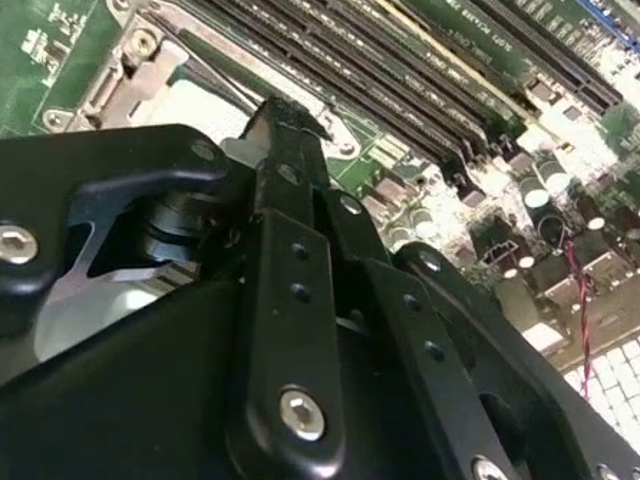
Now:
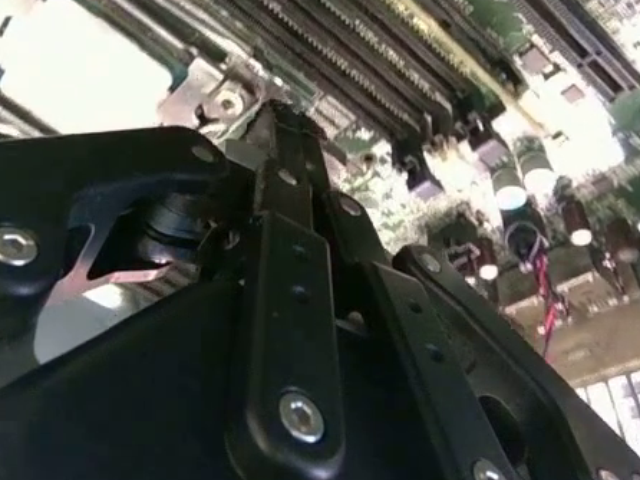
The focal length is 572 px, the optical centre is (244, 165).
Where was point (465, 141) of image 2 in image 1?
[499, 157]
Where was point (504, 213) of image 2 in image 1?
[533, 211]
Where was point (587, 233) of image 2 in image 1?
[600, 220]
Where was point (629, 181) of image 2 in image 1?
[625, 175]
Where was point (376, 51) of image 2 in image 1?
[423, 96]
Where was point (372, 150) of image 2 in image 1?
[423, 173]
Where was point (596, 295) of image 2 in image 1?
[615, 270]
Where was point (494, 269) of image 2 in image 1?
[530, 260]
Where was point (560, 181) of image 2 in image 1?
[572, 181]
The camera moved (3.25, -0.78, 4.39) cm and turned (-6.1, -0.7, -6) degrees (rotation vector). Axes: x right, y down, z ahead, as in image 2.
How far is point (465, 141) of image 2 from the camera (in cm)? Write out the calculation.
Same point in image 1: (499, 157)
Lens distortion: small
With the camera's turn undone = (499, 157) rotated by (6.1, 0.7, 6) degrees = (511, 123)
Parallax in x = 511 - 465 = 46 px
Pixels from centre = 511 - 244 = 267 px
Depth = (focal length * move right - pixels from centre * move ahead) / parallax = (572 * 3.25 - 267 * 4.39) / 46 = (1859 - 1172.13) / 46 = 686.87 / 46 = 14.9 cm
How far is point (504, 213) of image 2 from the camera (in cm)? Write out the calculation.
Same point in image 1: (533, 211)
Lens distortion: small
With the camera's turn undone = (533, 211) rotated by (6.1, 0.7, 6) degrees = (537, 181)
Parallax in x = 537 - 504 = 33 px
Pixels from centre = 537 - 244 = 293 px
Depth = (focal length * move right - pixels from centre * move ahead) / parallax = (572 * 3.25 - 293 * 4.39) / 33 = (1859 - 1286.27) / 33 = 572.73 / 33 = 17.4 cm
